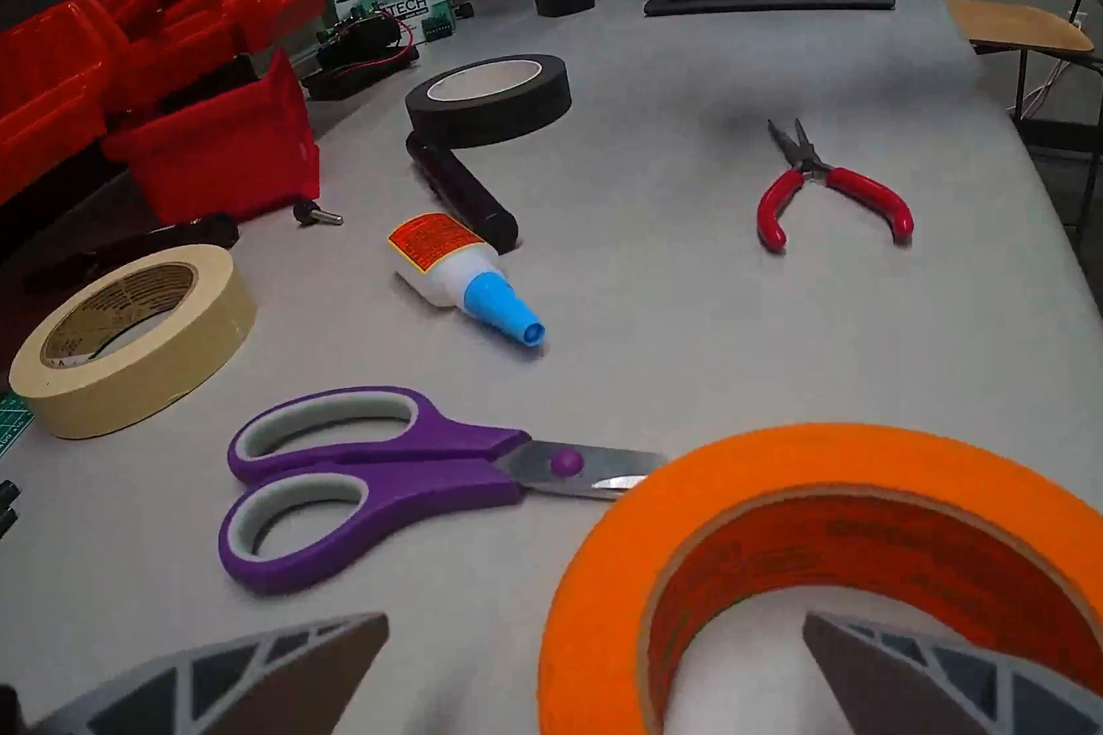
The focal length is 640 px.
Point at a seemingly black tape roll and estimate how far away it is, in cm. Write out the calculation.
Position in the image: (508, 98)
Endpoints: (410, 119), (568, 84)
Size in the image = √((568 − 410)² + (119 − 84)²) = 162 px
True size ≈ 10.6 cm
Depth = focal length × true size / size in the image = 640 × 10.6 / 162 = 41.9 cm
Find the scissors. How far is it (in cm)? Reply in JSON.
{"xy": [443, 466], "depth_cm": 19.0}
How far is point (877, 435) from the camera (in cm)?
14.1
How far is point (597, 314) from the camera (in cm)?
25.0
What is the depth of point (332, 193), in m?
0.385
